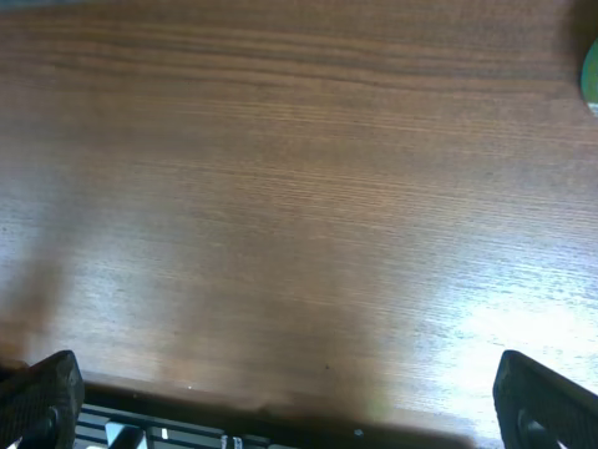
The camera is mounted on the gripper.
How far is the spot at pixel [481, 228] from me, looking through this camera? Report lengths in centimetres. Write numbers in words.
Thirty-one centimetres.

Please tell me the depth of the spot at pixel [308, 145] as seen from the camera. Report lengths in centimetres. Write numbers in words.
Thirty-one centimetres.

How far off is the spot at pixel [161, 389] from whoever took this picture? Report lengths in centimetres. Write numbers in words.
Forty-two centimetres.

